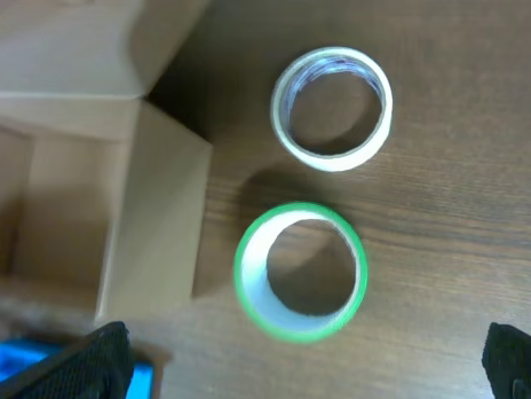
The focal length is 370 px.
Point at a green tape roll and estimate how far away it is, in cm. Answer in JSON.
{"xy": [295, 327], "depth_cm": 25.4}
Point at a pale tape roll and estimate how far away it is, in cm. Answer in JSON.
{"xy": [329, 61], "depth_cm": 29.3}
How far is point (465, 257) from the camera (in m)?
0.273
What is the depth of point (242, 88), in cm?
32.2
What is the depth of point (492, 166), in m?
0.276
